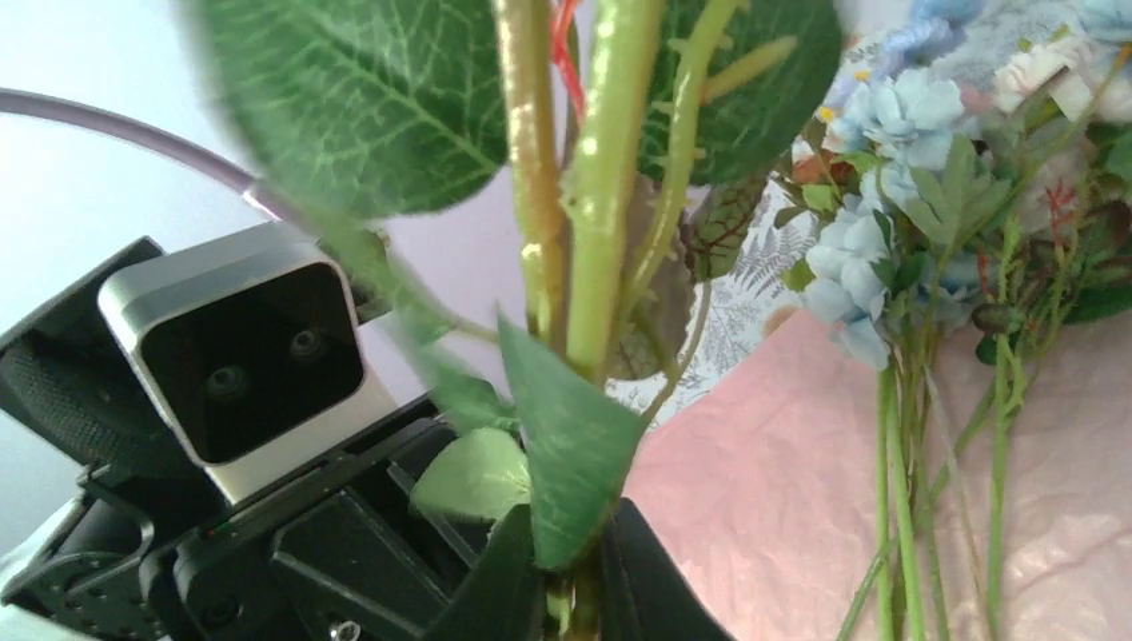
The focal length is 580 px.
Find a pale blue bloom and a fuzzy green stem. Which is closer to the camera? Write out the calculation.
Pale blue bloom: pixel (846, 293), depth ~ 37.2 cm
Fuzzy green stem: pixel (626, 30), depth ~ 5.4 cm
Compare the depths: 5.4 < 37.2
Answer: fuzzy green stem
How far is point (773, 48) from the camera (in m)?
0.062
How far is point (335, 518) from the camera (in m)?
0.133
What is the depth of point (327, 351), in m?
0.135
